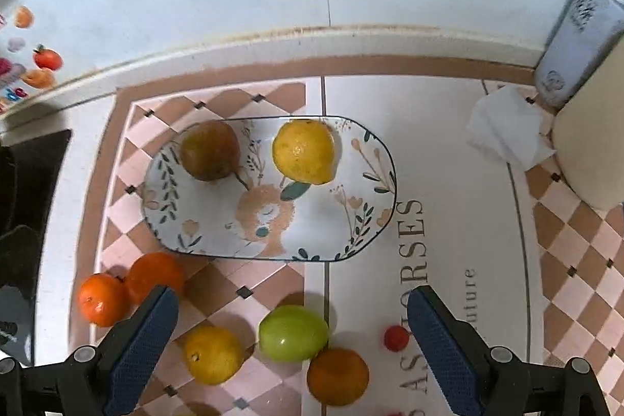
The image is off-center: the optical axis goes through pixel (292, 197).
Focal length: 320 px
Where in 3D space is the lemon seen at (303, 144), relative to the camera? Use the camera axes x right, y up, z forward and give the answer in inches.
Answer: (0.4, 2.1, 11.5)
